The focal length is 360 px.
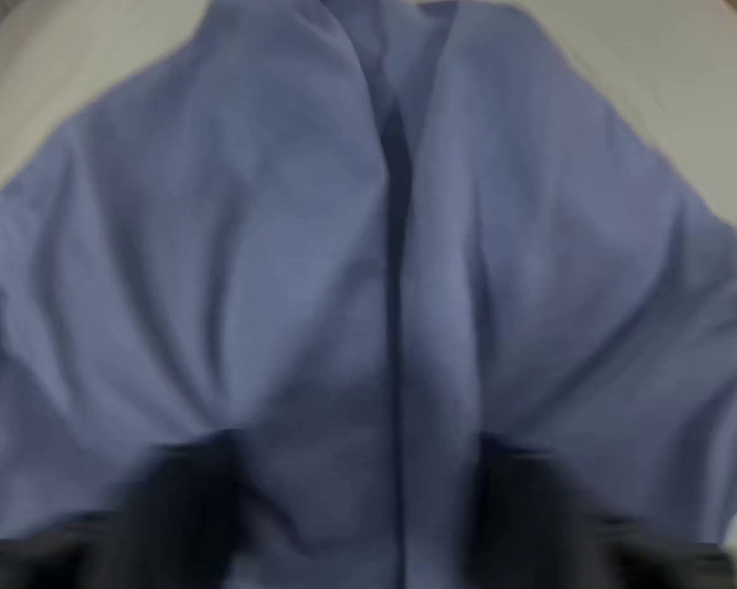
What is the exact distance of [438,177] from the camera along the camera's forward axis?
0.451 feet

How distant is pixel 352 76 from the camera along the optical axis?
14.0 centimetres

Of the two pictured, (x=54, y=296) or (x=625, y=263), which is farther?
(x=625, y=263)

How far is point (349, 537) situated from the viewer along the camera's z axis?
112 millimetres

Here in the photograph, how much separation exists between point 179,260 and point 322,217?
0.201 ft

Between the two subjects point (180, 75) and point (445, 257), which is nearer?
point (445, 257)

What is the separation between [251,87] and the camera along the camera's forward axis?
144 millimetres

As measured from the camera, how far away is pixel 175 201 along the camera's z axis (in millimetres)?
138

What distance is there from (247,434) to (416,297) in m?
0.078

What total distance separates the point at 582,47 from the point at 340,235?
0.188 metres

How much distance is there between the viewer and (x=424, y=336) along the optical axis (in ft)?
0.411

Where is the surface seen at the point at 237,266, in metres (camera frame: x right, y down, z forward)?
(-0.049, -0.010, 0.129)

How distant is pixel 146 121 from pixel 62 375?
0.130m

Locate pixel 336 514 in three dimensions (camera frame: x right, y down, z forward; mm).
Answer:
(-10, 79, 113)

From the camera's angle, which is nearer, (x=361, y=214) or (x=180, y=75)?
(x=361, y=214)

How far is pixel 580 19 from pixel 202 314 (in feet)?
0.940

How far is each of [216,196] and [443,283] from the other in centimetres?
9.8

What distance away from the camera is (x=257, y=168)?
0.140 metres

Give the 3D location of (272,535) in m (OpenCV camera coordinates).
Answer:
(-0.034, 0.089, 0.111)

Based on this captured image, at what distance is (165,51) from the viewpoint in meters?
0.141

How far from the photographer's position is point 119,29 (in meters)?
0.151
